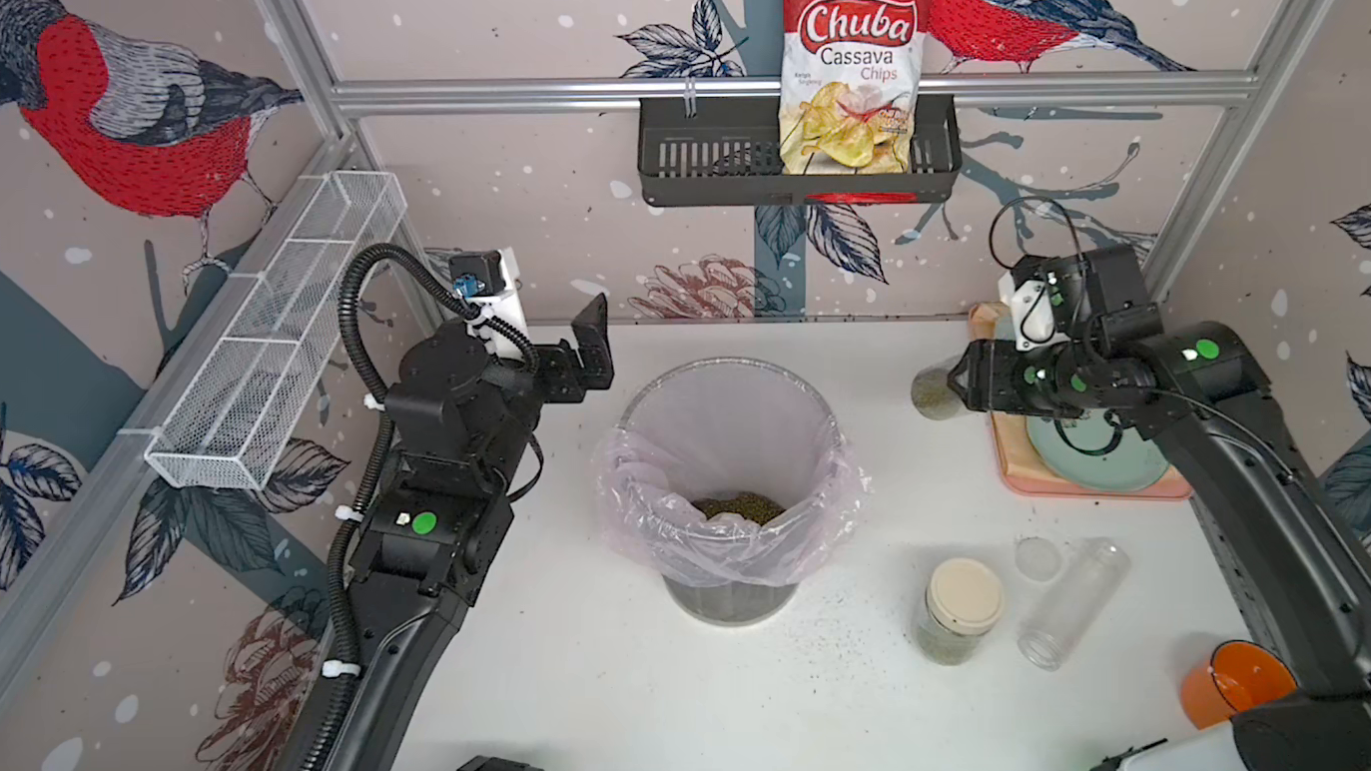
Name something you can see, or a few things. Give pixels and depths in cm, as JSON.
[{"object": "tall clear bean jar", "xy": [1040, 644], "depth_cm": 85.0}, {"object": "red Chuba chips bag", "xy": [846, 103], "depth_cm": 89.0}, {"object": "beige lidded bean jar", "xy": [965, 597], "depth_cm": 77.1}, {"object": "mung beans in bin", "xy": [749, 505], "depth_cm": 99.7}, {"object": "mesh waste bin", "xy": [739, 602], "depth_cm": 85.0}]
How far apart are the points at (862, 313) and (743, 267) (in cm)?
22.7
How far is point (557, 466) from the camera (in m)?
0.654
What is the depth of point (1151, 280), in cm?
120.8
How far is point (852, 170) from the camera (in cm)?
89.5
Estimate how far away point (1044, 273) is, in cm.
58.9
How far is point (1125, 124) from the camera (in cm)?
102.9
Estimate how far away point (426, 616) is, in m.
0.448
